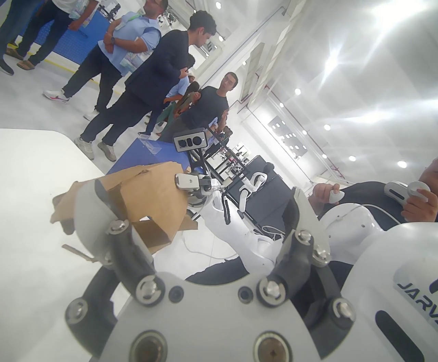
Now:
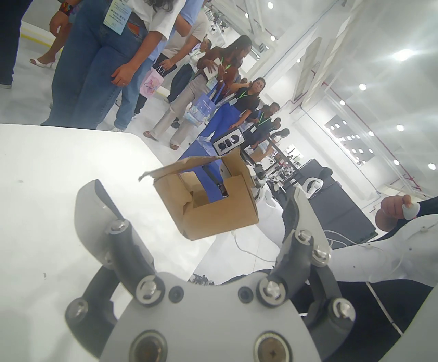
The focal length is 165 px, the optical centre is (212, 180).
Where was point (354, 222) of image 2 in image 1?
hidden
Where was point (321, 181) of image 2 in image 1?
[265, 175]
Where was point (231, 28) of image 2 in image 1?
[179, 23]
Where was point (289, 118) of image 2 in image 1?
[238, 117]
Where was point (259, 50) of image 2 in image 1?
[208, 49]
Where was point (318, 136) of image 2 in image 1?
[262, 134]
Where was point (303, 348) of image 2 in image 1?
on the gripper
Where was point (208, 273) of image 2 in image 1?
hidden
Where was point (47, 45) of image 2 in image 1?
out of view
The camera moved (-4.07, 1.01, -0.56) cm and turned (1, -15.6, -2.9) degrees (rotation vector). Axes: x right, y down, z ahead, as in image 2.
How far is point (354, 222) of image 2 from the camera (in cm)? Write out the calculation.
Same point in image 1: hidden, so can't triangulate
Estimated depth ≈ 385.2 cm
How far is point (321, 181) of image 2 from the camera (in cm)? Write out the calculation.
Same point in image 1: (265, 175)
Lens distortion: small
Corrected for the turn = (265, 175) rotated by (-1, 15.6, 2.9) degrees = (321, 182)
Disparity in y = 182 - 181 = 1 px, too small to triangulate
Estimated depth ≈ 295.3 cm
